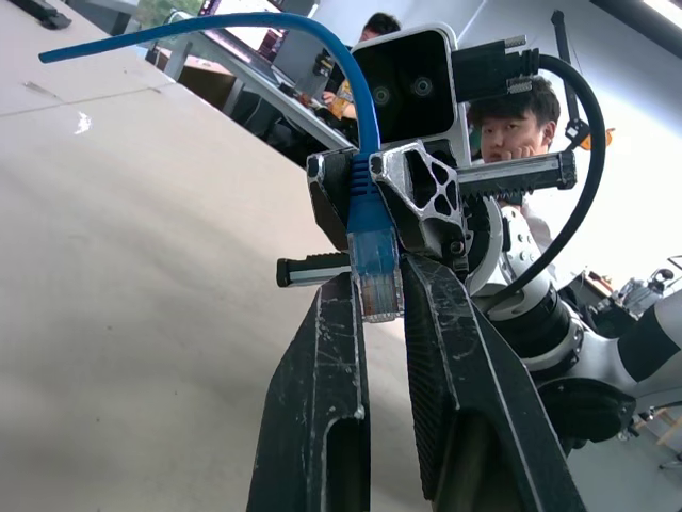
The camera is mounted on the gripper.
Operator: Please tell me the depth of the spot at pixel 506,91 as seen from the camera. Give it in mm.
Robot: About 170 mm.
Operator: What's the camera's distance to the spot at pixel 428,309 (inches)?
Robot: About 2.9 in.
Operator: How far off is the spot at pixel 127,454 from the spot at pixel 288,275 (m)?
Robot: About 0.094 m.
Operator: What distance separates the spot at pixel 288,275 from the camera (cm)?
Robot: About 16.2 cm.
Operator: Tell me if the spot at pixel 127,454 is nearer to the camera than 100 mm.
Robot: No.
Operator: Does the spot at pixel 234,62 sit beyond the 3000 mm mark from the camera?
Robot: No.
